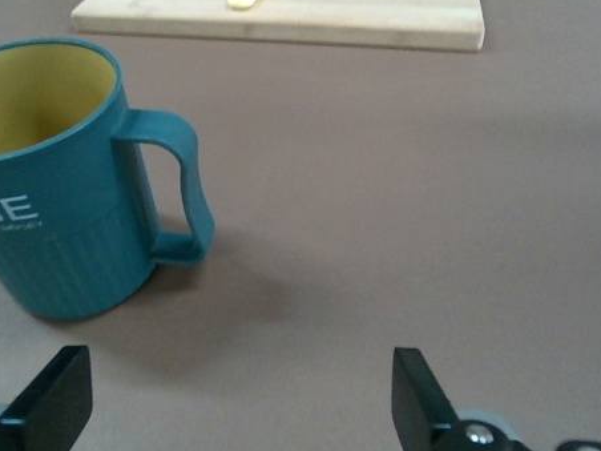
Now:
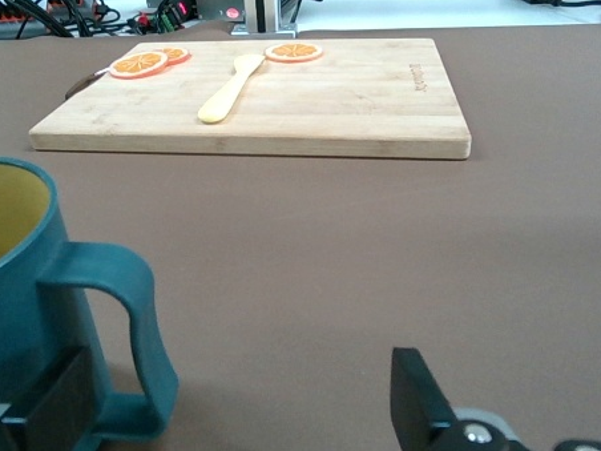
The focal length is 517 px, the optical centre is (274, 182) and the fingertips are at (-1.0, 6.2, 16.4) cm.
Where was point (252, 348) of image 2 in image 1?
[274, 204]
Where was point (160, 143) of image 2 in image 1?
[192, 27]
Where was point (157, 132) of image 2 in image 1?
[189, 17]
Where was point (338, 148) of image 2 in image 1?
[358, 37]
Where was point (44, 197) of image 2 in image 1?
[110, 73]
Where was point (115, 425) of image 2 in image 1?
[165, 253]
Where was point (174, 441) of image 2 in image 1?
[211, 268]
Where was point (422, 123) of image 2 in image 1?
[440, 14]
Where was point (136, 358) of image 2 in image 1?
[184, 199]
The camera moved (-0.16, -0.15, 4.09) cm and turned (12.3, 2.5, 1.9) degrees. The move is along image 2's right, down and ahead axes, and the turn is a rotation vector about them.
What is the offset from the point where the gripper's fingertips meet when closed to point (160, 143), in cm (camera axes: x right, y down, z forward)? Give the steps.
In image 1: (192, 27)
Lens distortion: small
Without the rotation = (192, 27) rotated by (-12.3, -2.5, -1.9) degrees = (169, 145)
Shift in x = 169 - 160 = 9 px, too small to triangulate
Estimated depth ≈ 38.2 cm
Right of the camera = (x - centre x) × depth / focal length = (160 - 274) × 38.2 / 517 = -8.4 cm
Down from the camera = (y - centre y) × depth / focal length = (143 - 182) × 38.2 / 517 = -2.9 cm
From the fingertips = (right, down, depth) - fingertips = (-8.4, -2.9, 38.2) - (-1.0, 6.2, 16.4) = (-7.4, -9.1, 21.8) cm
Between the fingers? no
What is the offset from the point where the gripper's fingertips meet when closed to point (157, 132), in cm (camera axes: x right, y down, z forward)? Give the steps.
In image 1: (189, 17)
Lens distortion: small
Without the rotation = (189, 17) rotated by (-12.3, -2.5, -1.9) degrees = (166, 135)
Shift in x = 166 - 157 = 9 px, too small to triangulate
Estimated depth ≈ 38.2 cm
Right of the camera = (x - centre x) × depth / focal length = (157 - 274) × 38.2 / 517 = -8.6 cm
Down from the camera = (y - centre y) × depth / focal length = (132 - 182) × 38.2 / 517 = -3.7 cm
From the fingertips = (right, down, depth) - fingertips = (-8.6, -3.7, 38.2) - (-1.0, 6.2, 16.4) = (-7.6, -9.9, 21.8) cm
Between the fingers? no
